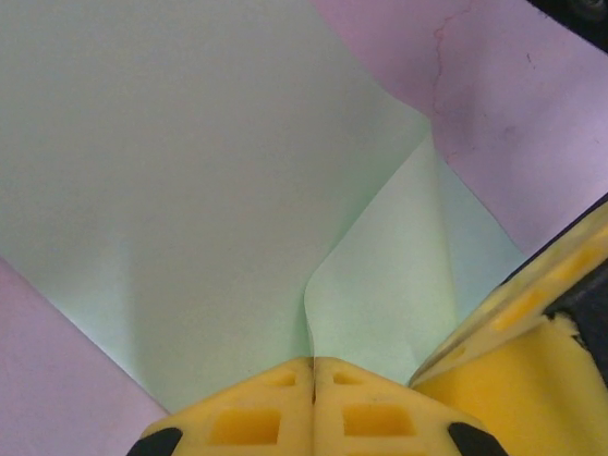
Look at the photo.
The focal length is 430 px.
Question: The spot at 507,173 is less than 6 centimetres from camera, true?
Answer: No

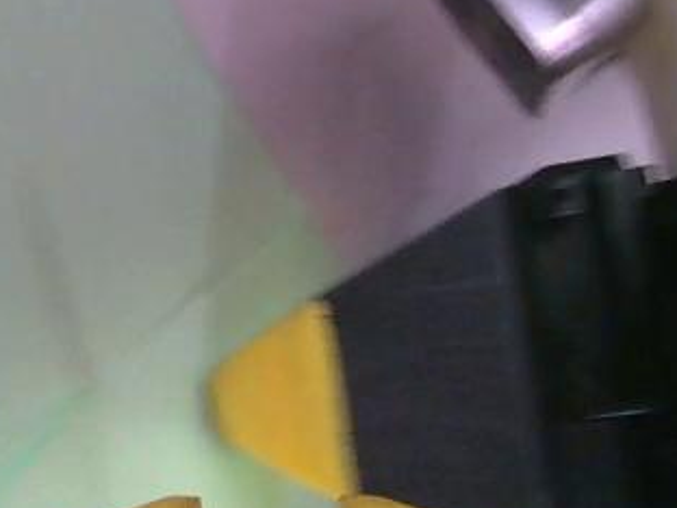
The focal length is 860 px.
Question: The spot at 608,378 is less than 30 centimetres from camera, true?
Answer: Yes

